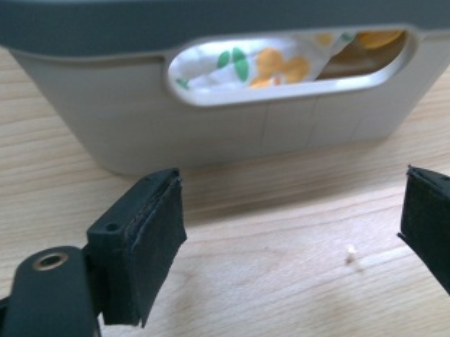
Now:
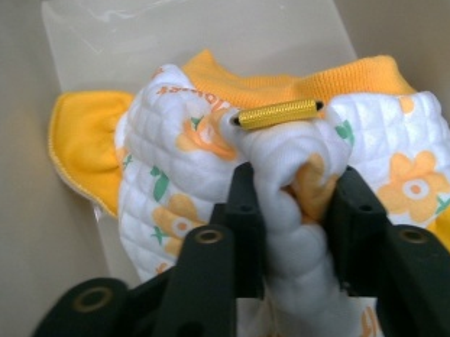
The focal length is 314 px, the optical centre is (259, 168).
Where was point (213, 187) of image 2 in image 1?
out of view
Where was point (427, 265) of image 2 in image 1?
on the gripper
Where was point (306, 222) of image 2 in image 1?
out of view
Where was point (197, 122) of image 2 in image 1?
out of view
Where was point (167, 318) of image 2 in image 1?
on the gripper
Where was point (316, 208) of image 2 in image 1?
out of view
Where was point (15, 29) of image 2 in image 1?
out of view
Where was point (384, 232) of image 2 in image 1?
on the gripper
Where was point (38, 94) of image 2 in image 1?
out of view
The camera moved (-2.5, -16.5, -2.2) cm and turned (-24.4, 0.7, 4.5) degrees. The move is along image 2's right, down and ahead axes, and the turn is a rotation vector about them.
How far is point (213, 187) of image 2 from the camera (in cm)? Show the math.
Match in image 1: out of view, so can't triangulate
Estimated depth: about 9.8 cm
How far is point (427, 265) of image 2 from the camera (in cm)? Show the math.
Match in image 1: it moves with the camera, so can't triangulate
Estimated depth: about 6.0 cm
